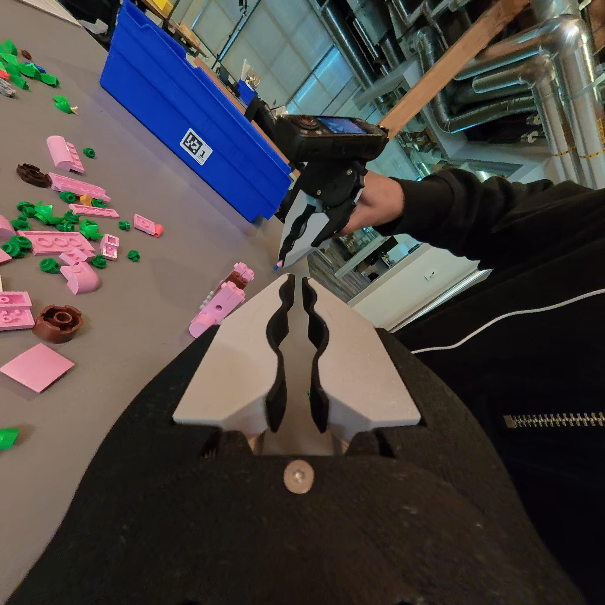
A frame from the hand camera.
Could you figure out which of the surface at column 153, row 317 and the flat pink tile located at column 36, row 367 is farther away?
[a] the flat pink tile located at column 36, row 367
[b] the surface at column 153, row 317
[b]
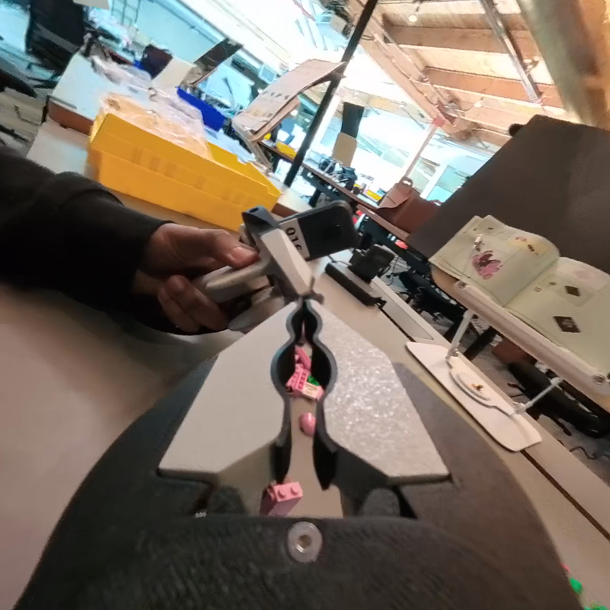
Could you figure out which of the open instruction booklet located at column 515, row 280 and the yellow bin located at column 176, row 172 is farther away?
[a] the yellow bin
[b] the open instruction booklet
[a]
